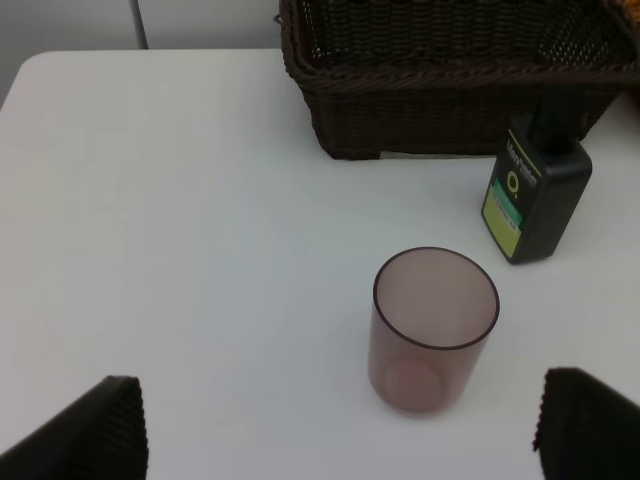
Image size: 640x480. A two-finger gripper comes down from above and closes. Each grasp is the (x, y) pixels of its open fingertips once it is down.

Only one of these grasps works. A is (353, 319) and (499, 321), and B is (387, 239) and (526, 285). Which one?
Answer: A

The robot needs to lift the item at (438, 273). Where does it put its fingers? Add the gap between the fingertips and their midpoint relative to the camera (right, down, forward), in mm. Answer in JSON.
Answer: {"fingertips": [[353, 300], [507, 346]], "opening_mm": 90, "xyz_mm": [59, 46, 349]}

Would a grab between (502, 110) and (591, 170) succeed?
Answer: Yes

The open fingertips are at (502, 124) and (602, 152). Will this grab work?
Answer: Yes

